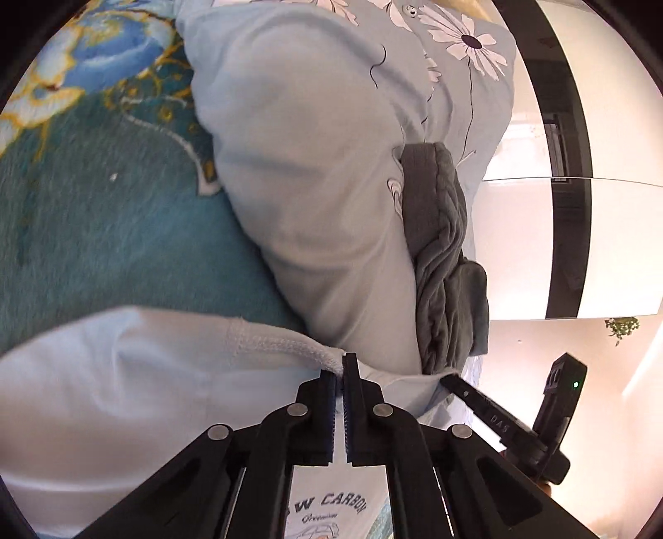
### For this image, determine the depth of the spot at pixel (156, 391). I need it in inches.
approx. 3.4 inches

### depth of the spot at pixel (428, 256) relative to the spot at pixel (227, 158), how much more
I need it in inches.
approx. 5.3 inches

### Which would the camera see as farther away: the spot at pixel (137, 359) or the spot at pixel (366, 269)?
the spot at pixel (366, 269)

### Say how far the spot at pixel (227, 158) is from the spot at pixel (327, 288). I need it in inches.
approx. 3.7 inches

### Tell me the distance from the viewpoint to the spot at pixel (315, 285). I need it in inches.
approx. 5.8 inches

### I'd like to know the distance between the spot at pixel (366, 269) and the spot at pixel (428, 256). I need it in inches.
approx. 4.7 inches

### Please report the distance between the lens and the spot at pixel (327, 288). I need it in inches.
approx. 5.8 inches

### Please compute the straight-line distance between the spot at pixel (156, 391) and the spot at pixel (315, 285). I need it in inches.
approx. 4.0 inches

